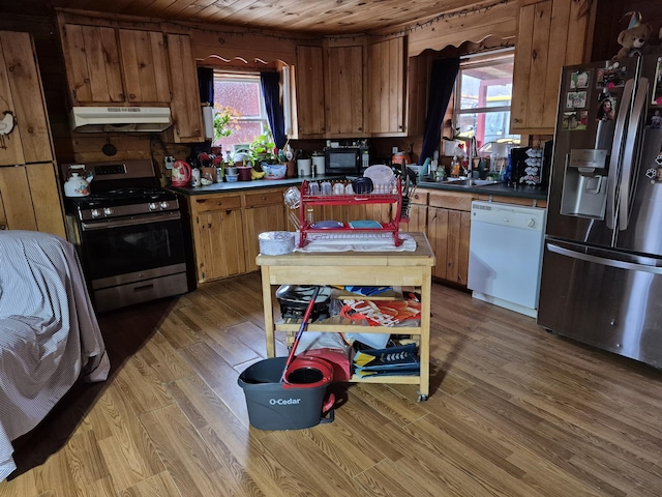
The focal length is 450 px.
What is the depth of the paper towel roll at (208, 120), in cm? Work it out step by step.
Endpoints: (207, 105), (210, 140)
Physical size: about 32.5 cm
Apparent size = sqrt((210 - 207)^2 + (140 - 105)^2) = 35 px
Distance = focal length * physical size / apparent size = 450 * 32.5 / 35 = 417.9 cm
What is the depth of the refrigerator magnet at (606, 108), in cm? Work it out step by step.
Endpoints: (606, 96), (606, 120)
Physical size: about 13.3 cm
Apparent size = 120 - 96 = 24 px
Distance = focal length * physical size / apparent size = 450 * 13.3 / 24 = 249.4 cm
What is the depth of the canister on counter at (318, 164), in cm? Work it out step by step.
Endpoints: (317, 152), (318, 175)
Physical size: about 25.3 cm
Apparent size = sqrt((318 - 317)^2 + (175 - 152)^2) = 23 px
Distance = focal length * physical size / apparent size = 450 * 25.3 / 23 = 495.0 cm
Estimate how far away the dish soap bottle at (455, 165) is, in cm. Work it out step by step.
Endpoints: (455, 156), (455, 177)
Physical size: about 19.8 cm
Apparent size = 177 - 156 = 21 px
Distance = focal length * physical size / apparent size = 450 * 19.8 / 21 = 424.3 cm
